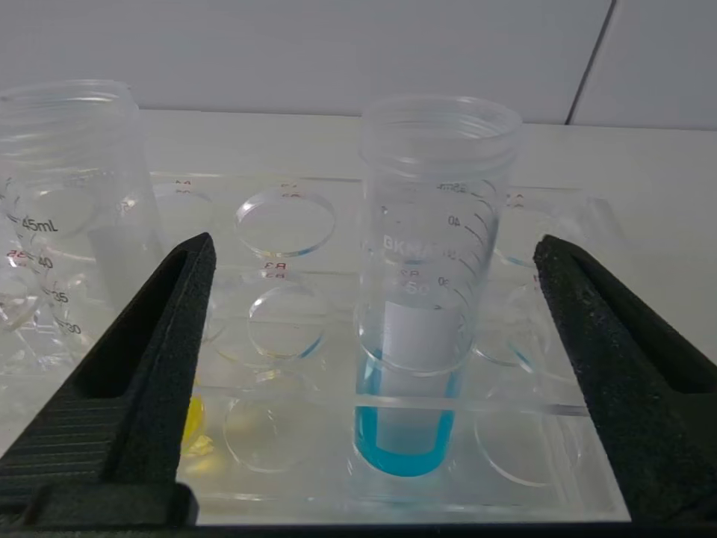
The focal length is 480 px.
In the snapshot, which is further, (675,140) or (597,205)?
(675,140)

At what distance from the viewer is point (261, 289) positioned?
222 mm

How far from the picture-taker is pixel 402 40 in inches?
11.38

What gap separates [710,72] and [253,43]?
0.280 metres

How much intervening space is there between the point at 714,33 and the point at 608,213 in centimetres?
12.2

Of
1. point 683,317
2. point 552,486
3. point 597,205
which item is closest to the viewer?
point 552,486

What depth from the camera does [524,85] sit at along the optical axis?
12.05 inches

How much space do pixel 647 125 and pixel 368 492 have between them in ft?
0.989

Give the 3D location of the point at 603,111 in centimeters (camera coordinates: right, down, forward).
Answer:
(16.0, -10.3, 31.9)

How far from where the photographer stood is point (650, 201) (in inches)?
11.02

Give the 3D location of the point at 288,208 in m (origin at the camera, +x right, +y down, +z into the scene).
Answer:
(-0.038, -0.033, 0.262)

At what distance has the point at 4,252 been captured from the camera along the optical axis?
23.5cm

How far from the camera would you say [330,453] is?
172mm

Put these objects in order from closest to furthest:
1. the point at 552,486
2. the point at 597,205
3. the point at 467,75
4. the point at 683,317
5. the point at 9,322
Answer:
the point at 552,486 < the point at 9,322 < the point at 683,317 < the point at 597,205 < the point at 467,75

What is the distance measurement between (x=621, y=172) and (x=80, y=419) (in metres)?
0.314

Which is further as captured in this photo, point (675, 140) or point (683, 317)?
point (675, 140)

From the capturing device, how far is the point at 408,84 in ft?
1.013

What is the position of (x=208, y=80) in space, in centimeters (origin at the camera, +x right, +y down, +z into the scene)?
(-10.0, -12.5, 31.3)

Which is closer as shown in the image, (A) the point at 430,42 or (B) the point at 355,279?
(B) the point at 355,279

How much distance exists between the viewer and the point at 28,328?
0.202 meters

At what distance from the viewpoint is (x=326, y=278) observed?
228mm

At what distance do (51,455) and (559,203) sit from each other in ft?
0.885
